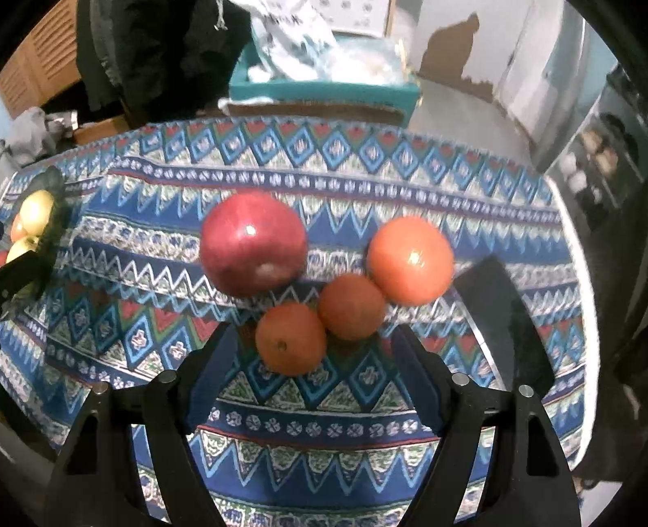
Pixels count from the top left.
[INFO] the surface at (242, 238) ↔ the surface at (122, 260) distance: 136 millimeters
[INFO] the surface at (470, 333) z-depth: 186 millimeters
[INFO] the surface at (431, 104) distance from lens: 1015 millimeters
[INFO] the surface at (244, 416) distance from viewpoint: 146 millimeters
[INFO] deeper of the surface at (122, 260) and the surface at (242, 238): the surface at (122, 260)
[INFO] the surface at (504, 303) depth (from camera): 188 millimeters
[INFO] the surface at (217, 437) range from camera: 134 millimeters
